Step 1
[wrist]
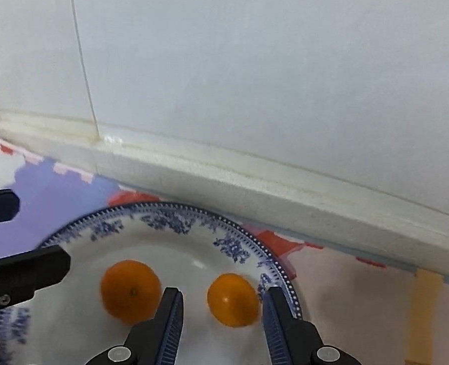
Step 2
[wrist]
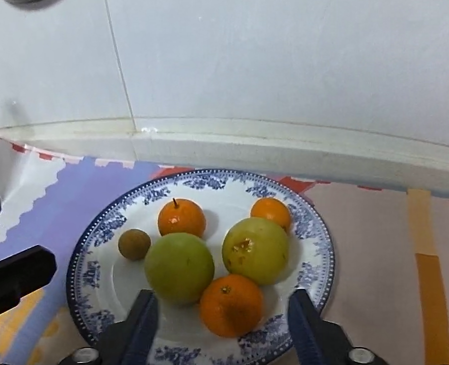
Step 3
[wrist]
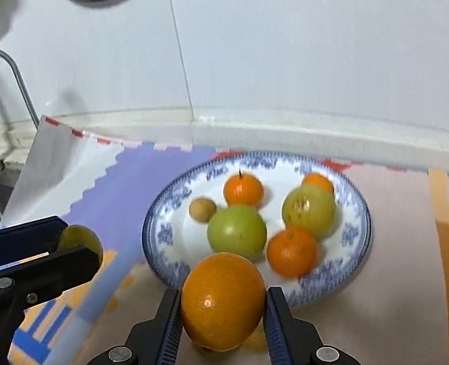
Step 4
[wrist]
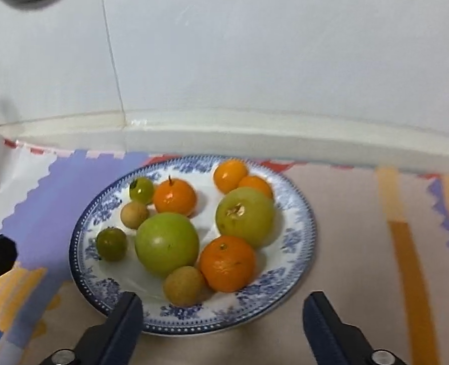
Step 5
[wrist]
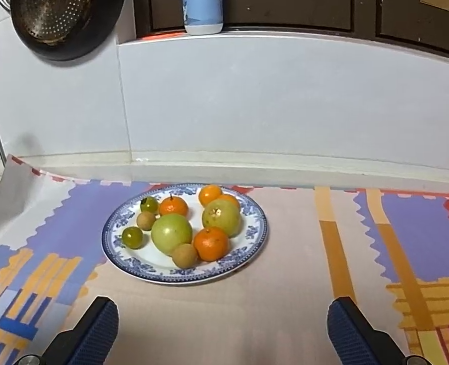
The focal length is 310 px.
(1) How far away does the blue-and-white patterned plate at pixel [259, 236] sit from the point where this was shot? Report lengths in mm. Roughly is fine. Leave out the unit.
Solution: 380
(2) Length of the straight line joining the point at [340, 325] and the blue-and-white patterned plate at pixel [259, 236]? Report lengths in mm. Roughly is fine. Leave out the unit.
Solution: 287
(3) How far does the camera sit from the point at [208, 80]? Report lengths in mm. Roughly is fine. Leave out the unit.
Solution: 451
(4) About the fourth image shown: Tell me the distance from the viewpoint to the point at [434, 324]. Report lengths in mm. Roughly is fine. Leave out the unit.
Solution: 177
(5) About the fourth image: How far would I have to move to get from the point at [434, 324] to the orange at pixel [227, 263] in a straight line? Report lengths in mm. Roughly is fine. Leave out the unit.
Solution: 169
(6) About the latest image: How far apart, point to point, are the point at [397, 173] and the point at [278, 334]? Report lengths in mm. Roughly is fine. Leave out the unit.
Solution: 353
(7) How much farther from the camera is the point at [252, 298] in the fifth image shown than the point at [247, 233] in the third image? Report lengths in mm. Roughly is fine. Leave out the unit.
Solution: 66
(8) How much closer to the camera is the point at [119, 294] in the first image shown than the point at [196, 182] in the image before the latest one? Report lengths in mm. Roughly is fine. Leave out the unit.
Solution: 151
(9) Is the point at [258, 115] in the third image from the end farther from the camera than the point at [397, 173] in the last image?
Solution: No
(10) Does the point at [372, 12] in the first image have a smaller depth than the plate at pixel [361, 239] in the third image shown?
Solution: Yes
